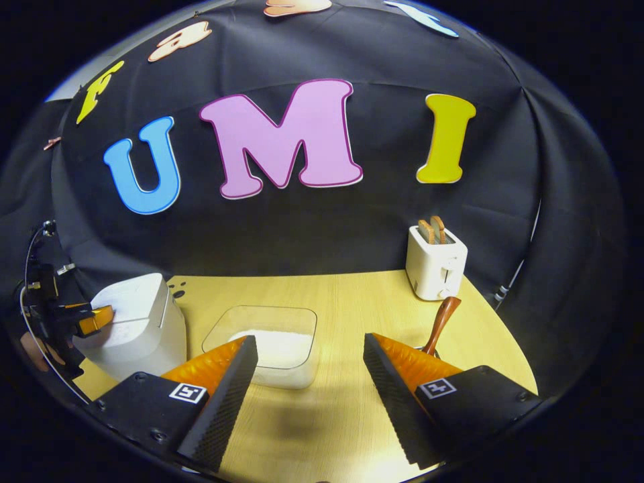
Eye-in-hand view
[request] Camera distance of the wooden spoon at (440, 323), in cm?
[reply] 27.2 cm
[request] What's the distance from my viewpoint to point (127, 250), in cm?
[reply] 59.6 cm
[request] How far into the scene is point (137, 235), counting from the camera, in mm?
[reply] 564 mm
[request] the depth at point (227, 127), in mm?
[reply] 400 mm
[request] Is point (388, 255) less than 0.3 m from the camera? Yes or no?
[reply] No
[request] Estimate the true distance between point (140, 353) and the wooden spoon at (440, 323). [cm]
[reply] 48.6 cm
